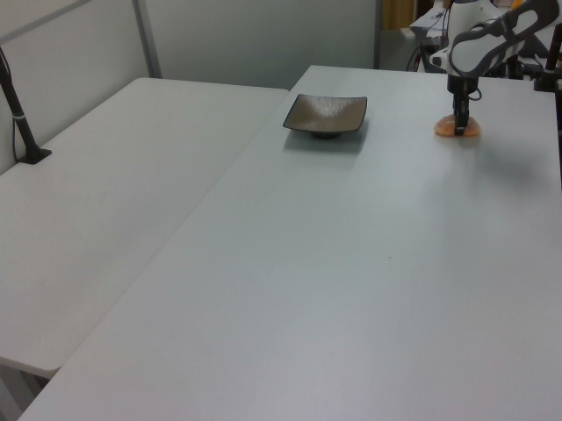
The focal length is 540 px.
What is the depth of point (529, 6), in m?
1.03
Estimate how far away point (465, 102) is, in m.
1.36
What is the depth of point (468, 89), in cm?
134.1
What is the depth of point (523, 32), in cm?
105.9
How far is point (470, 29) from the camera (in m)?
1.24
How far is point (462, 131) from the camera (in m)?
1.43
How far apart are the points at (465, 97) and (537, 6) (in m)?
0.35
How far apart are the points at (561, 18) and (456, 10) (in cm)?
26.6
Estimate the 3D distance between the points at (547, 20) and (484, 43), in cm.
13.2
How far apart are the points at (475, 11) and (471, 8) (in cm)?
1.1
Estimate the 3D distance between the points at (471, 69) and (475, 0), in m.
0.17
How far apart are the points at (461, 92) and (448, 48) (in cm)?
11.5
